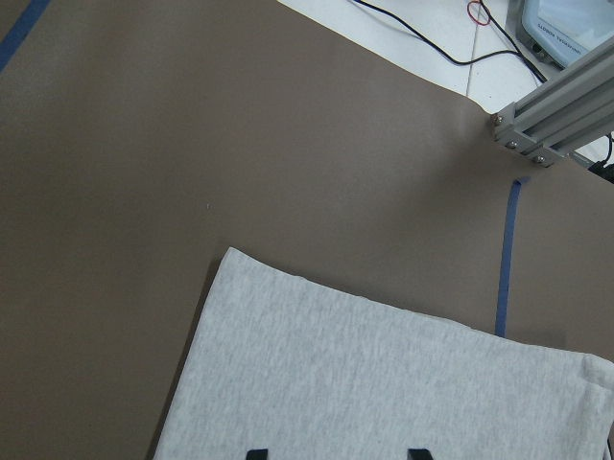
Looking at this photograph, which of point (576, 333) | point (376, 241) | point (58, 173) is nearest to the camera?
point (58, 173)

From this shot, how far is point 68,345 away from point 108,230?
6.9cm

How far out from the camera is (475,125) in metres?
0.41

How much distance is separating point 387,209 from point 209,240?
14.2 cm

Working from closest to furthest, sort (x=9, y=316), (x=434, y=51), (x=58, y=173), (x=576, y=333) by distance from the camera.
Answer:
(x=9, y=316)
(x=58, y=173)
(x=576, y=333)
(x=434, y=51)

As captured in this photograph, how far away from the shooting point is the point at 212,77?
328mm

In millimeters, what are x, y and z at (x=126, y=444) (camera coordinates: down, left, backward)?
(115, 99, -243)

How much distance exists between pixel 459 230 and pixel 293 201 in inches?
5.76

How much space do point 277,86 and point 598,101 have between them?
0.25m

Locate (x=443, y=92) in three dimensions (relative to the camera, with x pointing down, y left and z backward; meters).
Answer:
(-0.129, -0.125, -0.410)

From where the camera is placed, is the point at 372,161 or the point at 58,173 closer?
the point at 58,173

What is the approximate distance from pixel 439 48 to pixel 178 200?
45.2 cm

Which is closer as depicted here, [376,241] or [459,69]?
[376,241]

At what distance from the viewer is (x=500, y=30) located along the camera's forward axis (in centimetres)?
64.8

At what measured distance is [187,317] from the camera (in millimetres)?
273

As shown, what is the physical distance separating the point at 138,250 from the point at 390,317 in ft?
0.58

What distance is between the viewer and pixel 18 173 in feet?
0.86

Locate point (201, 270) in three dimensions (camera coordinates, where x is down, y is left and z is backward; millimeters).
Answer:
(24, 67, -285)

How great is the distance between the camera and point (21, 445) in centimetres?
22.6

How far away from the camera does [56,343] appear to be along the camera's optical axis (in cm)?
24.4

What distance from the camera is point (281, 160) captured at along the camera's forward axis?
32.9cm

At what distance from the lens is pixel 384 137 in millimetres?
371
